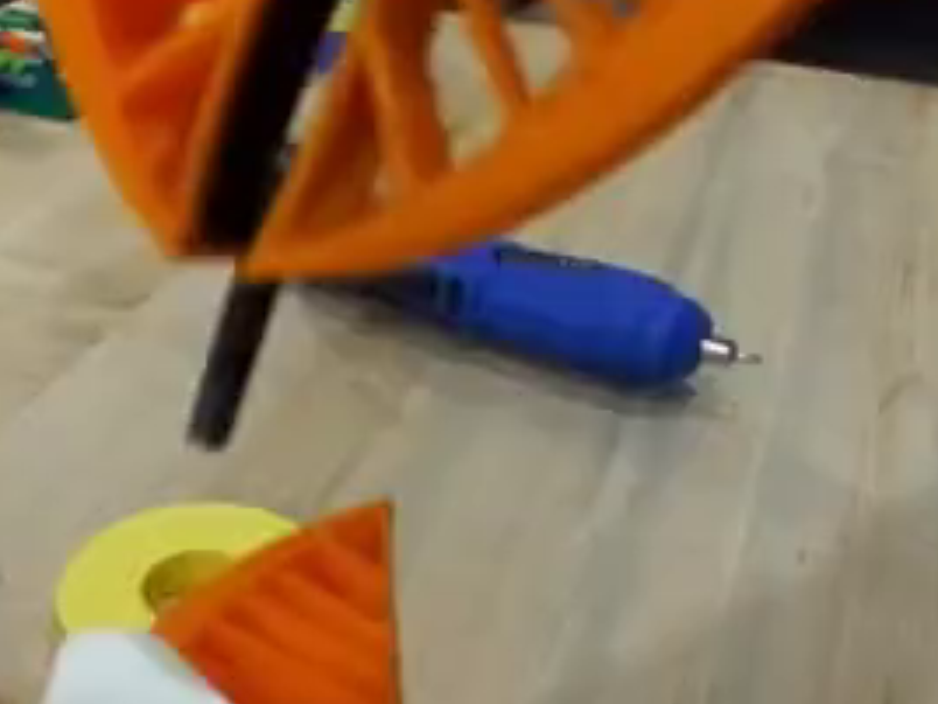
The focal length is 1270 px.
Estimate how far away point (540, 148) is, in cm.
12.3
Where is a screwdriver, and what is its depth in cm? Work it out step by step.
Pixel: (579, 313)
Endpoints: (540, 358), (570, 258)
Apparent size = sqrt((570 - 540)**2 + (358 - 258)**2) = 104 px
Actual size ~ 4.4 cm
Distance = focal length * actual size / apparent size = 1270 * 4.4 / 104 = 53.7 cm
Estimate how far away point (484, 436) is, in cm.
50.9
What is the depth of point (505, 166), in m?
0.124
